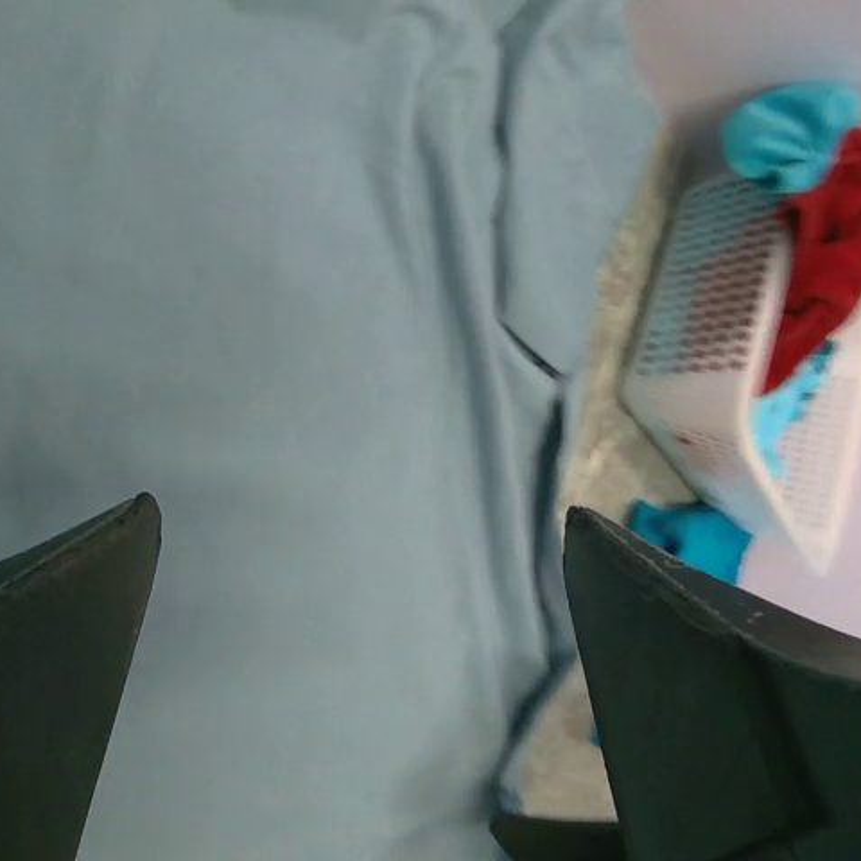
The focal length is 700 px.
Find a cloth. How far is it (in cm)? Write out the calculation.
Location: (781, 139)
Opposite edges: (754, 180), (819, 83)
Apparent size = sqrt((819 - 754)**2 + (180 - 83)**2) = 117 px
Physical size ~ 7.8 cm
Distance = focal length * physical size / apparent size = 700 * 7.8 / 117 = 46.7 cm
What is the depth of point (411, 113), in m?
0.336
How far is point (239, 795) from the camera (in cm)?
30.5
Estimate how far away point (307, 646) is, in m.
0.324
